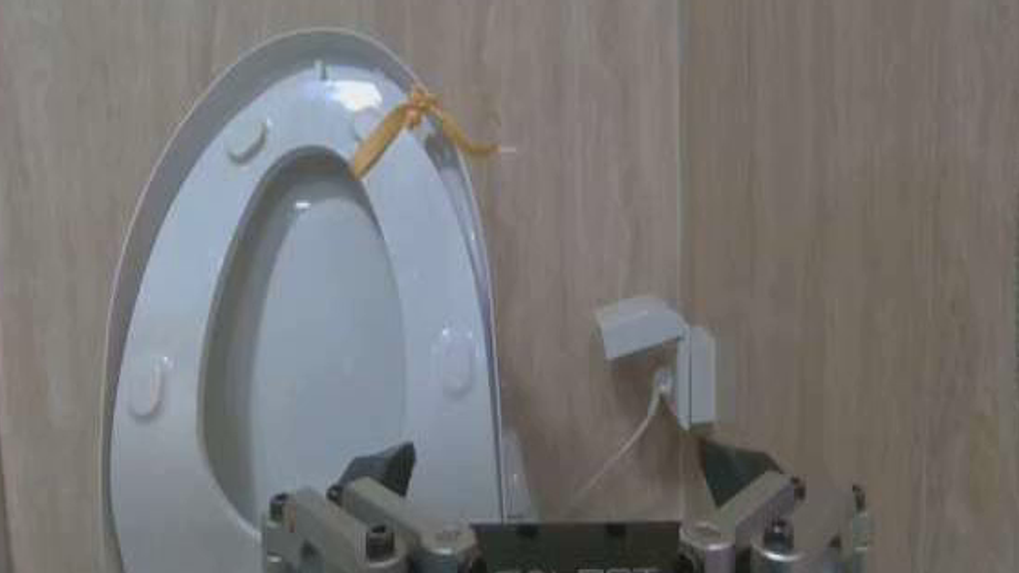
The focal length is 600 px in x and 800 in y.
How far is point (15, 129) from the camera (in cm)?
87.7
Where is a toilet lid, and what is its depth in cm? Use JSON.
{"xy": [300, 328], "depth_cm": 62.7}
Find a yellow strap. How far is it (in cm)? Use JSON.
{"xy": [418, 105], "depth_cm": 60.4}
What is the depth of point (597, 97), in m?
0.919
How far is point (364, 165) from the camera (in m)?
0.594
